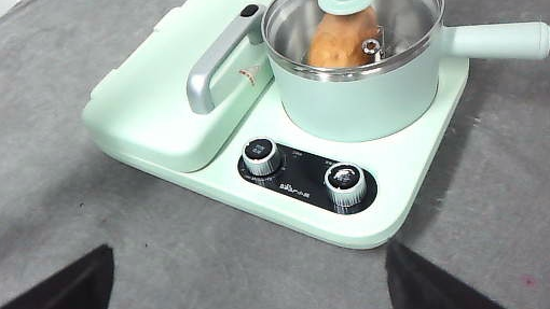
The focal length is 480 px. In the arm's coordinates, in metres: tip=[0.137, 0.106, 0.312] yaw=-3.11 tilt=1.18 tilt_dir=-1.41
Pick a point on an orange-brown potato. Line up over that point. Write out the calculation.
Orange-brown potato: pixel (340, 40)
Where the gripper would land: below the image
Error right in the image ≈ 0.037 m
Error up in the image ≈ 0.297 m
Image right, in the arm's axes = (cos(yaw), sin(yaw)) = (cos(-3.11), sin(-3.11)) = (-1.000, -0.032)
Image up, in the arm's axes = (-sin(yaw), cos(yaw)) = (0.032, -1.000)
Move = error right × image right + error up × image up = 0.037 × (-1.000, -0.032) + 0.297 × (0.032, -1.000) = (-0.027, -0.298) m
Goal = tip + move = (0.137, 0.106) + (-0.027, -0.298) = (0.110, -0.192) m
Length of the move = √((-0.027)² + (-0.298)²) = 0.299 m
Lined up before the move (within 0.02 m)? 0.299 ≥ 0.02, so no
